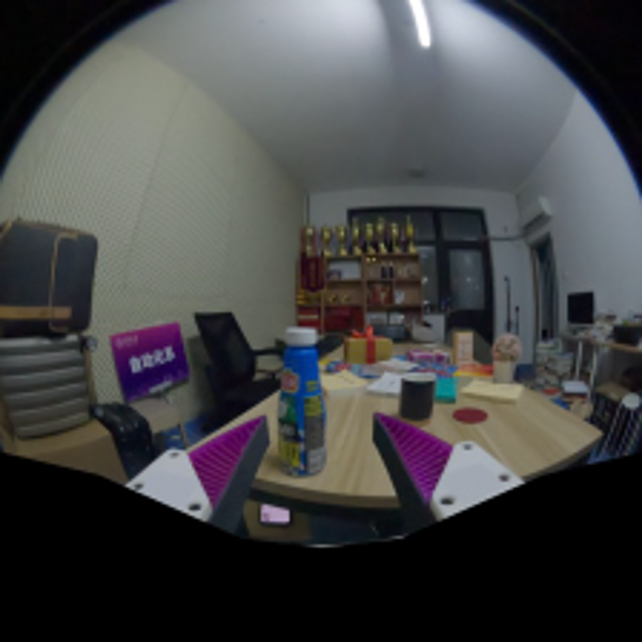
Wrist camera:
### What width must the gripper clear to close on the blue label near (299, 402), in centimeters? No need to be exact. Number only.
6

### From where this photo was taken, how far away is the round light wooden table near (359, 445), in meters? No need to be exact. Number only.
0.42

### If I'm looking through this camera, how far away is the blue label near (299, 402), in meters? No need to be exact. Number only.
0.32

